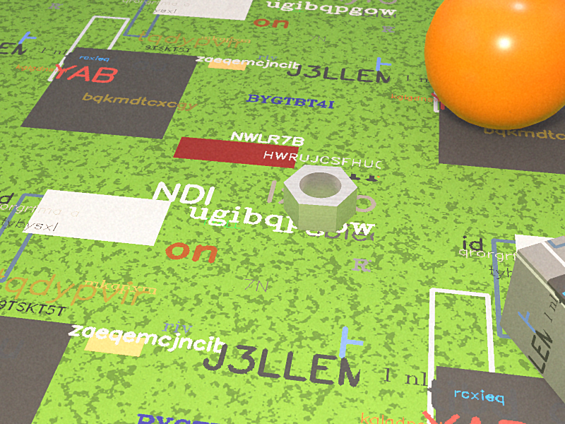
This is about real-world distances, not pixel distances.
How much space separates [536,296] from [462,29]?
0.440ft

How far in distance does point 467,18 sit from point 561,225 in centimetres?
9.4

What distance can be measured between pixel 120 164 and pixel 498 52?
168mm

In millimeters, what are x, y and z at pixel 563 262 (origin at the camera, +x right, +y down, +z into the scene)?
(89, 16, 264)

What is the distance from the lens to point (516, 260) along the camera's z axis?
27.2 cm

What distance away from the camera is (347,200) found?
32.8 cm

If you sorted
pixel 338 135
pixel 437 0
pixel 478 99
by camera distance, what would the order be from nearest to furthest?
1. pixel 478 99
2. pixel 338 135
3. pixel 437 0

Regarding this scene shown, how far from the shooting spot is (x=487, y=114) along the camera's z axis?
0.36m

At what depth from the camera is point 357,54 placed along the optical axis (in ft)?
1.45

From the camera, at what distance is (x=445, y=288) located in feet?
1.01

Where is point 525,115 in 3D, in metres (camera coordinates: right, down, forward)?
(0.104, -0.041, 0.359)

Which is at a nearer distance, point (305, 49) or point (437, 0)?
point (305, 49)

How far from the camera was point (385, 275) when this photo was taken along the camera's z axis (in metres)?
0.31

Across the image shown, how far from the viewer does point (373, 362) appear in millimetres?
280

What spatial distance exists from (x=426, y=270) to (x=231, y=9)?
0.768ft

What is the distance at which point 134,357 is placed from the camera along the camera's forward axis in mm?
281
